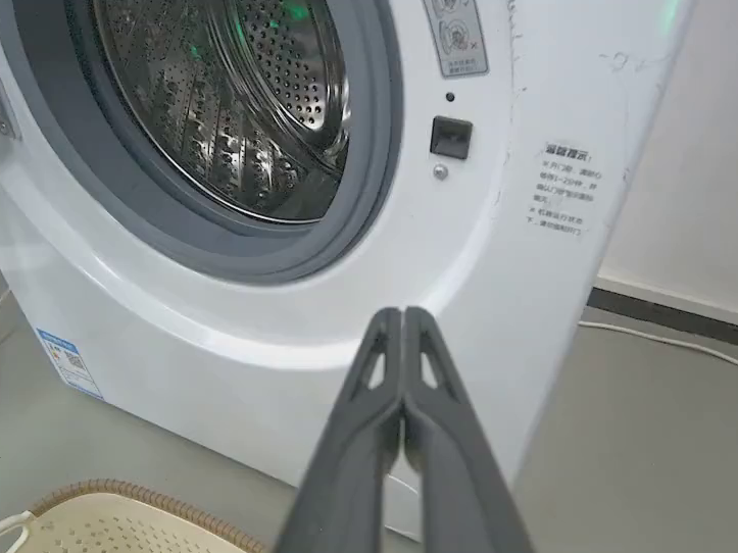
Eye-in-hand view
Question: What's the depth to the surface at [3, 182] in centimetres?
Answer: Estimated at 48.5 centimetres.

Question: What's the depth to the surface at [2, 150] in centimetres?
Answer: Estimated at 47.9 centimetres.

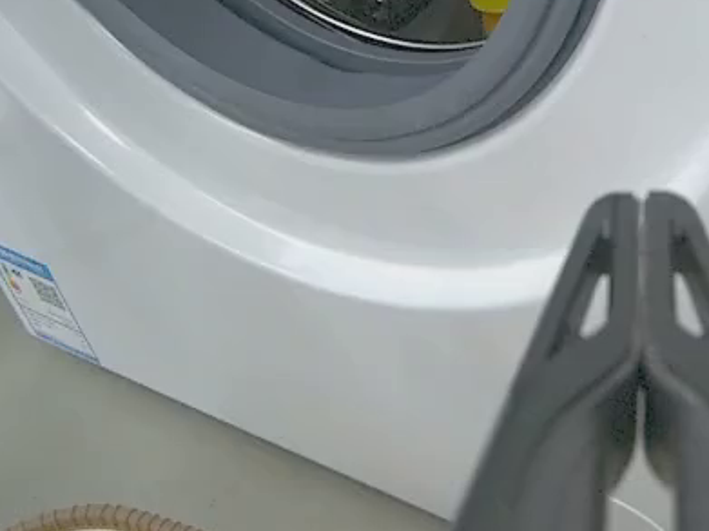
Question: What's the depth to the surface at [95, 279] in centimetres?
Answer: Estimated at 66.9 centimetres.

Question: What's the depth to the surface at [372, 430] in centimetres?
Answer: Estimated at 59.3 centimetres.

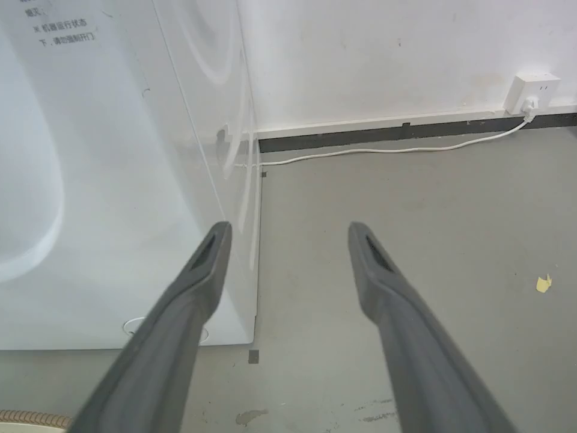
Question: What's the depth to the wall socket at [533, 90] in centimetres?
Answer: Estimated at 69.6 centimetres.

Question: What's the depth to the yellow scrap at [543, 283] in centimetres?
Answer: Estimated at 50.8 centimetres.

